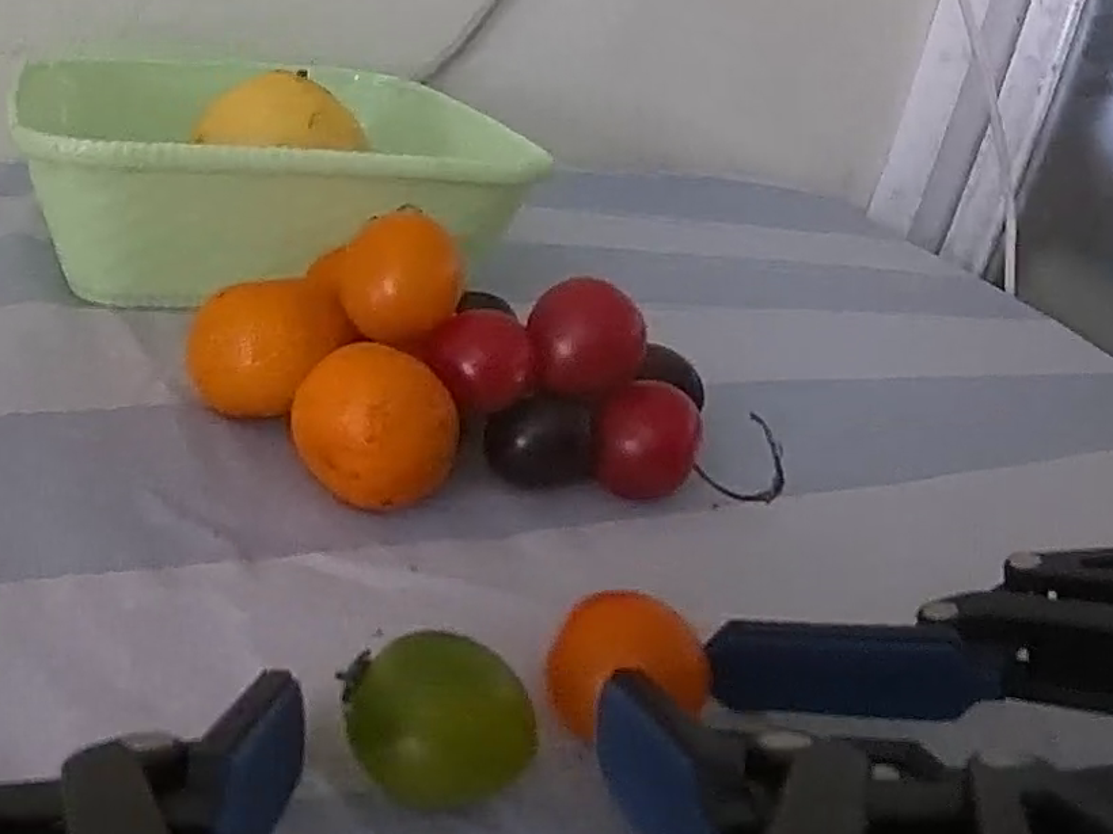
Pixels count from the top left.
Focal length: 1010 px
At which pixel can you see the green fruit, and how far away, in cm? -> column 439, row 718, 14.4 cm
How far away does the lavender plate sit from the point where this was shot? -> No lavender plate in this image.
Give a pixel on a yellow fruit, and its distance along the optical axis in cm. -> column 280, row 114, 30.6 cm
How much distance separates the camera from the pale green basket at column 280, row 220? -> 27.0 cm.
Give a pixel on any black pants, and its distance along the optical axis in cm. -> Not in view.
